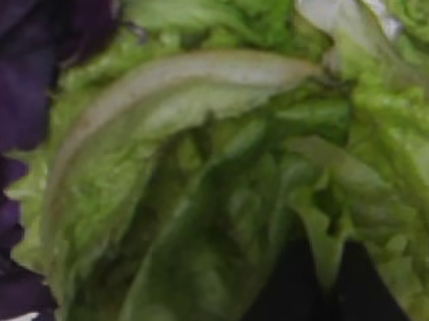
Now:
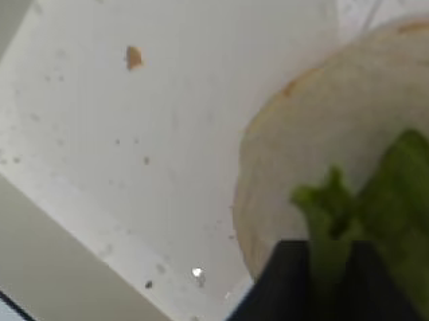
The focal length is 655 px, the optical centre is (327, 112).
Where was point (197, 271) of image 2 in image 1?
out of view
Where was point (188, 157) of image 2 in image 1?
out of view
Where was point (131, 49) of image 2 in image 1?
out of view
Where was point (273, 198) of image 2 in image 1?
out of view
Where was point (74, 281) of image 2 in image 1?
out of view
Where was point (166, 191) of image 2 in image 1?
out of view
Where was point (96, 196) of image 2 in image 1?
out of view
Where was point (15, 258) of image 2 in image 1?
out of view
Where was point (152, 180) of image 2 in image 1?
out of view
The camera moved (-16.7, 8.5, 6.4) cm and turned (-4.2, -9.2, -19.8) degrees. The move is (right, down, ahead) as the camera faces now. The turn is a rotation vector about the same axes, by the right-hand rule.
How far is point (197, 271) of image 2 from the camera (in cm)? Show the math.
Same point in image 1: out of view, so can't triangulate
Depth by eye ≈ 19.1 cm
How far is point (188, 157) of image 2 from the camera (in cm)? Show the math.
Same point in image 1: out of view, so can't triangulate
Depth by eye ≈ 18.0 cm
